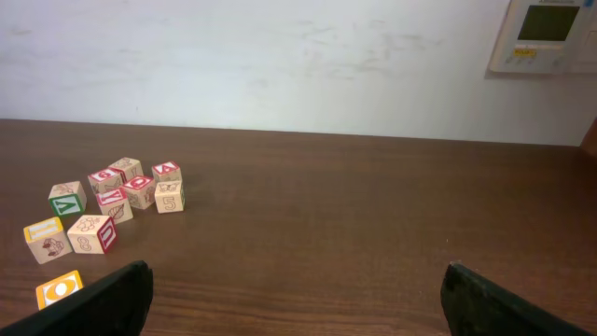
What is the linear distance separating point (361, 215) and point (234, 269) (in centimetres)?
18.3

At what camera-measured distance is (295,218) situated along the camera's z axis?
39.8cm

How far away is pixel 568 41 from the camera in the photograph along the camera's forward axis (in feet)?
1.784

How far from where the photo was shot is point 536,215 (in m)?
0.423

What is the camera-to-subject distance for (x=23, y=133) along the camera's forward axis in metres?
0.594

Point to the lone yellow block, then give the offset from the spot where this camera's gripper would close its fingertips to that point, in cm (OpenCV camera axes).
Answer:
(59,288), offset (-20.2, 6.9, 16.1)

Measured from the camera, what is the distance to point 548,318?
6.2 cm

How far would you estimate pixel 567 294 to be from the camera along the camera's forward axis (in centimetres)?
30.7

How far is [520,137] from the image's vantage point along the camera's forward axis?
2.111 feet

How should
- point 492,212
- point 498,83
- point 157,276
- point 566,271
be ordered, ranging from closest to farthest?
point 157,276 < point 566,271 < point 492,212 < point 498,83

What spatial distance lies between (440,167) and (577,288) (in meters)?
0.260

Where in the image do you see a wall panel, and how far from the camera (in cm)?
(546, 33), 53.8 cm

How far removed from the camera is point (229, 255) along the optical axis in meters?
0.337

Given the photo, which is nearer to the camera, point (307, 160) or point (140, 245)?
point (140, 245)

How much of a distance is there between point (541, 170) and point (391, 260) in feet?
1.332

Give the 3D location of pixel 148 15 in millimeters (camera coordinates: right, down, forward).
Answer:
(-270, -278, 551)

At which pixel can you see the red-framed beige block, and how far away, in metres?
(94, 234), 0.316 metres

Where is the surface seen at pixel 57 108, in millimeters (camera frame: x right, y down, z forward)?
(-514, -125, 646)

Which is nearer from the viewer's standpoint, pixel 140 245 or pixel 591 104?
pixel 140 245

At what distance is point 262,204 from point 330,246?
4.63 inches
